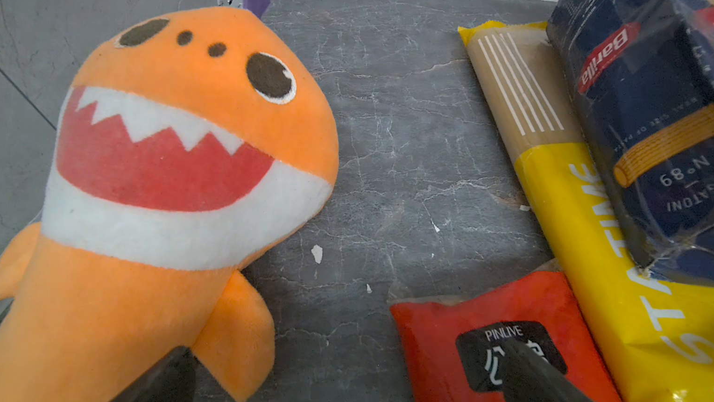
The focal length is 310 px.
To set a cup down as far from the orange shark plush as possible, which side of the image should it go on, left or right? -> Right.
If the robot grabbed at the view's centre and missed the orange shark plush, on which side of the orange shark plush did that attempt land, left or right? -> Right.
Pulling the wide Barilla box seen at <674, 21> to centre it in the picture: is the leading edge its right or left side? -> Left.
